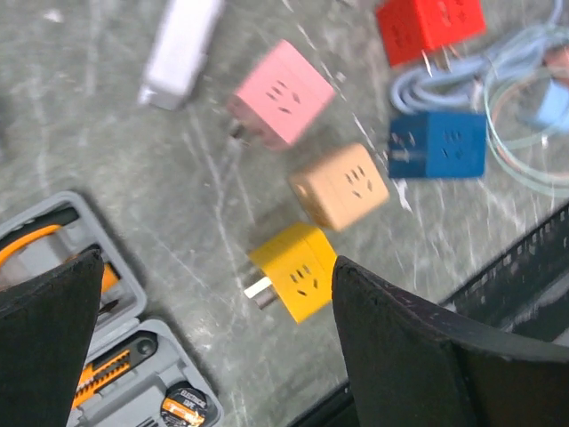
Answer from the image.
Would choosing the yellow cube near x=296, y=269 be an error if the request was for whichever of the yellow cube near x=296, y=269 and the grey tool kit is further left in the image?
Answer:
yes
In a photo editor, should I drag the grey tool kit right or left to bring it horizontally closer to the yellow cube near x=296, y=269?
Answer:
right
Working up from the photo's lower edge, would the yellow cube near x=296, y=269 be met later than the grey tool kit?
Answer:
yes
